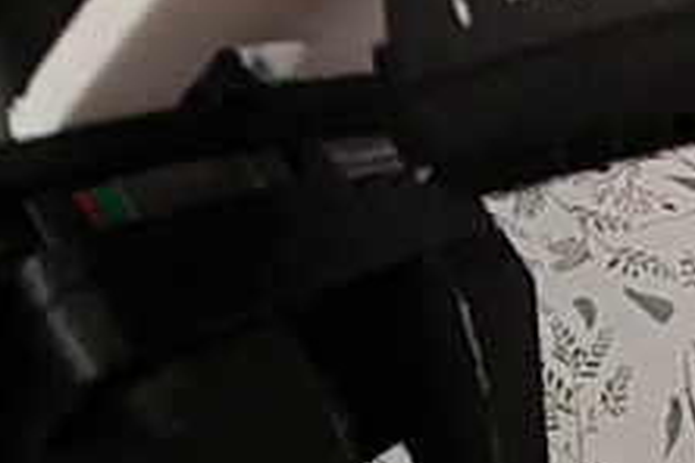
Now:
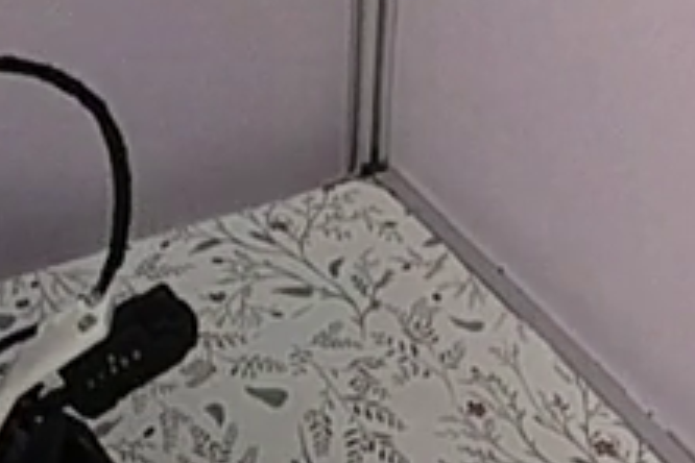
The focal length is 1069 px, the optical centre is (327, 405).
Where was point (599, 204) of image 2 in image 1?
out of view
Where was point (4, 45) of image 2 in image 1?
out of view
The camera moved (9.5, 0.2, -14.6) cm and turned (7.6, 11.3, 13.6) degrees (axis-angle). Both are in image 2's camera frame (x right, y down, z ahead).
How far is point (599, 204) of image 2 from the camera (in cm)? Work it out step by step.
In image 1: out of view, so can't triangulate
Depth by eye ≈ 73.3 cm
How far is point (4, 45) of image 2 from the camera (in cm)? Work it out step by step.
In image 1: out of view, so can't triangulate
Depth by eye ≈ 76.6 cm
